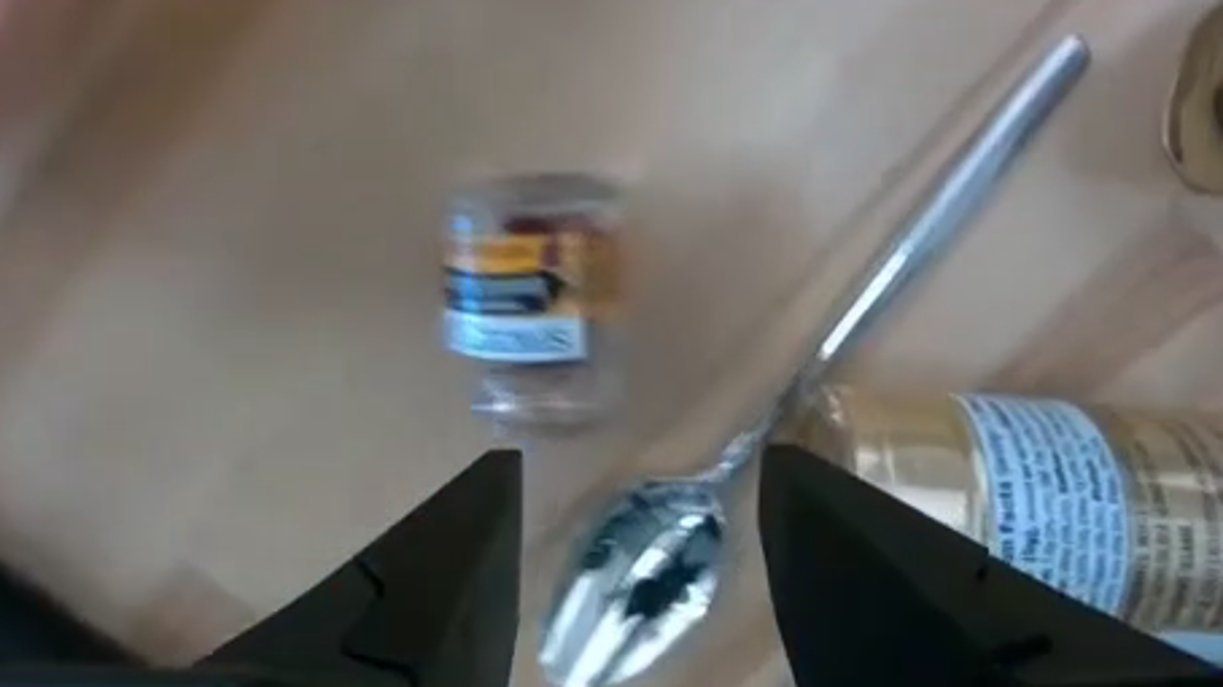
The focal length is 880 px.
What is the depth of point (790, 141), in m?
0.215
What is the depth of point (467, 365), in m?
0.228
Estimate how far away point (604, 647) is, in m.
0.223
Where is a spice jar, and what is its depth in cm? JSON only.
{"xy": [1189, 521], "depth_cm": 18.0}
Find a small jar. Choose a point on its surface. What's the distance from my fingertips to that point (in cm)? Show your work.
Where the fingertips would meet: pixel (646, 481), depth ≈ 11.0 cm
Small jar: pixel (532, 251), depth ≈ 18.1 cm
Forward = object depth - fingertip depth = 18.1 - 11.0 = 7.1 cm
Right of the fingertips ≈ -1.7 cm
Down from the fingertips ≈ -3.5 cm
Distance = √(forward² + right² + down²) = √(7.1² + (-1.7)² + (-3.5)²) = 8.1 cm
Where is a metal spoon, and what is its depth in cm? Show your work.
Position in the image: (631, 602)
Edge pixels: (557, 686), (1075, 38)
Span in pixels = √((1075 - 557)² + (686 - 38)²) = 830 px
True span ≈ 20.6 cm
Distance = focal length × true span / span in pixels = 880 × 20.6 / 830 = 21.8 cm
